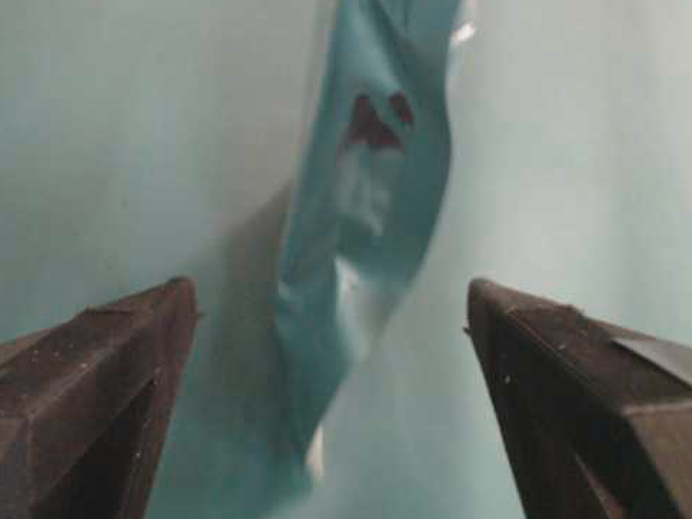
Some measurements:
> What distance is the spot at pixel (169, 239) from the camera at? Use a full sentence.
The distance from the camera to the spot at pixel (169, 239) comes out to 22.5 cm.
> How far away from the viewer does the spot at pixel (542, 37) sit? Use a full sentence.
The spot at pixel (542, 37) lies at roughly 30.4 cm from the camera.
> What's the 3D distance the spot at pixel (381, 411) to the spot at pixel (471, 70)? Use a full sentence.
The actual distance between the spot at pixel (381, 411) and the spot at pixel (471, 70) is close to 12.5 cm.
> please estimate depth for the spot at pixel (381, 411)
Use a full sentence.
From the viewpoint of this photo, the spot at pixel (381, 411) is 21.2 cm away.
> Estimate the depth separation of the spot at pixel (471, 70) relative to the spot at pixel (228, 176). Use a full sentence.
Subtracting the depth of the spot at pixel (228, 176) from that of the spot at pixel (471, 70) gives 4.7 cm.
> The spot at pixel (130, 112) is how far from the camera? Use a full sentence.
In camera coordinates, the spot at pixel (130, 112) has a depth of 24.3 cm.
